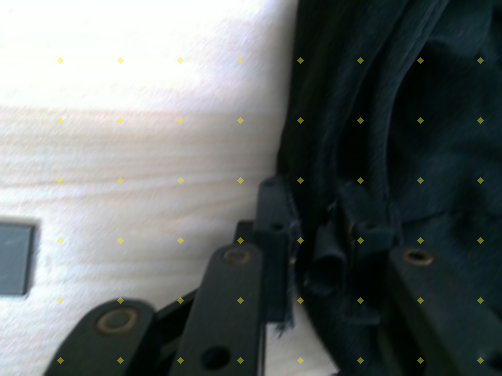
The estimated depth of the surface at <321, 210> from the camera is 3.8 inches.
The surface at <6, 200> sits 4.0 inches from the camera.
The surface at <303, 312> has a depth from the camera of 5.0 inches.
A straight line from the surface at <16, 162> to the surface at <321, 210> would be 3.5 inches long.
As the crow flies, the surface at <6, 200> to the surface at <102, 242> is 1.1 inches.
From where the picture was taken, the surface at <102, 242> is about 4.3 inches away.
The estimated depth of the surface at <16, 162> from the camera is 4.0 inches.
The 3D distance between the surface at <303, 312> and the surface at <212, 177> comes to 2.4 inches.
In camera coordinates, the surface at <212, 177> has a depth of 4.6 inches.
